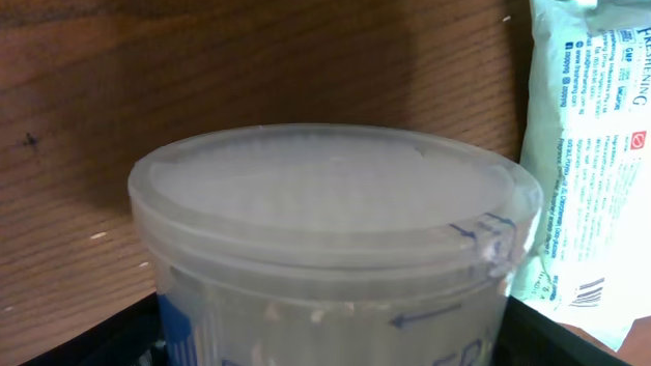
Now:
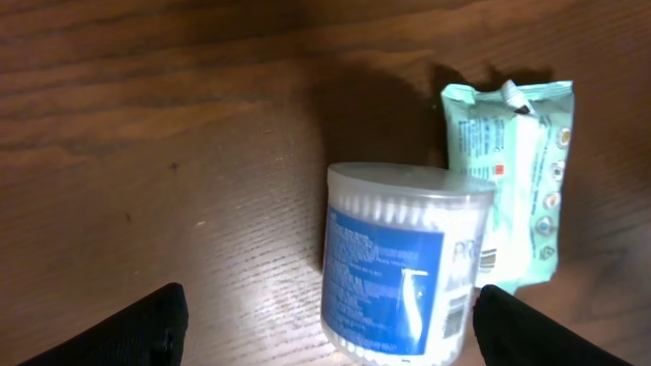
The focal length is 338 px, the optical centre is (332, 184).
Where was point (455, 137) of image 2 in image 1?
[554, 77]
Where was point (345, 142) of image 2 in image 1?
[337, 91]
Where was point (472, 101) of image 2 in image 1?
[592, 0]
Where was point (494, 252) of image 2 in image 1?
[601, 284]
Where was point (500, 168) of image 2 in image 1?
[641, 138]
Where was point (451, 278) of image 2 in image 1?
out of view
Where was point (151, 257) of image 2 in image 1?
[25, 289]
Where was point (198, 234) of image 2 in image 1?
[96, 253]
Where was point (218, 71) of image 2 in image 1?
out of view
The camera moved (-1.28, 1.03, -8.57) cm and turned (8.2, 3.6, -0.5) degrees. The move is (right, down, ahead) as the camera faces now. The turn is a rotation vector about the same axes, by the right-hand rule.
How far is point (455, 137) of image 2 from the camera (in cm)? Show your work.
In image 1: (554, 77)
Lens distortion: small
Corrected for the turn = (554, 77) rotated by (-8.2, -3.6, 0.5) degrees = (519, 133)
Shift in x = 519 - 455 = 64 px
Pixels from centre = 519 - 332 = 187 px
Depth = (focal length * move right - pixels from centre * move ahead) / shift = (338 * (-1.28) - 187 * (-8.57)) / 64 = (-432.64 - (-1602.59)) / 64 = 1169.95 / 64 = 18.3 cm
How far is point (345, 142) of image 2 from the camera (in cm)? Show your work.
In image 1: (337, 91)
Lens distortion: small
Corrected for the turn = (337, 91) rotated by (-8.2, -3.6, 0.5) degrees = (316, 141)
Shift in x = 316 - 345 = -29 px
Pixels from centre = 316 - 332 = -16 px
Depth = (focal length * move right - pixels from centre * move ahead) / shift = (338 * (-1.28) - (-16) * (-8.57)) / (-29) = (-432.64 - 137.12) / (-29) = -569.76 / (-29) = 19.6 cm
